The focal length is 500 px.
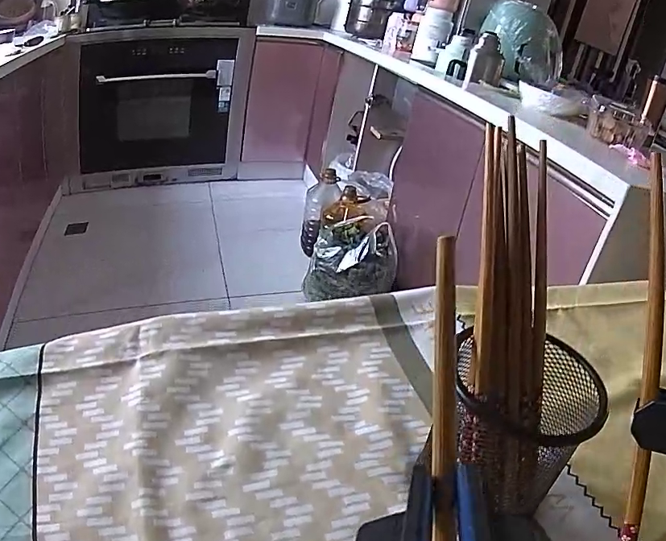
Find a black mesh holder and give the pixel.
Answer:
(555, 395)

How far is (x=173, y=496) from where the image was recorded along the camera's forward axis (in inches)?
9.97

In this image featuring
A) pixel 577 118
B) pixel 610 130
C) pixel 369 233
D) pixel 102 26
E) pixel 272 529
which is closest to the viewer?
pixel 272 529

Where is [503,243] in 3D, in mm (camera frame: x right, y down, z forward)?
(91, -16, 256)

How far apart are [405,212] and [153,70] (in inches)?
56.99

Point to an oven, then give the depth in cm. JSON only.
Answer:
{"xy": [156, 105], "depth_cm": 218.6}

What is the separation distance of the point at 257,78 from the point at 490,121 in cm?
154.4

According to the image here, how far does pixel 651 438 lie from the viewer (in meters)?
0.142

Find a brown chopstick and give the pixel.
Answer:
[444,355]

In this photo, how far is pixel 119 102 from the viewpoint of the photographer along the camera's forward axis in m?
2.110

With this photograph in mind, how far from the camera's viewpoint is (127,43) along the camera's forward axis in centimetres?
196.9

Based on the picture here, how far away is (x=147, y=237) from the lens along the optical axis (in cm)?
195.5

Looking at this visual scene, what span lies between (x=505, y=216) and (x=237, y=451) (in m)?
0.208

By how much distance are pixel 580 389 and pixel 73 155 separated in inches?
96.79

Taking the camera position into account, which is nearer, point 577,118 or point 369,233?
point 577,118

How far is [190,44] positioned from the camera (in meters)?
2.073

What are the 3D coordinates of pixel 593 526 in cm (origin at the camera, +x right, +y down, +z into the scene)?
(16.2, 16.1, 25.1)

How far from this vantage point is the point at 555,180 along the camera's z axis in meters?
0.846

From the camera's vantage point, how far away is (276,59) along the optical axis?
7.323 ft

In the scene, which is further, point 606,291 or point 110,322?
point 110,322
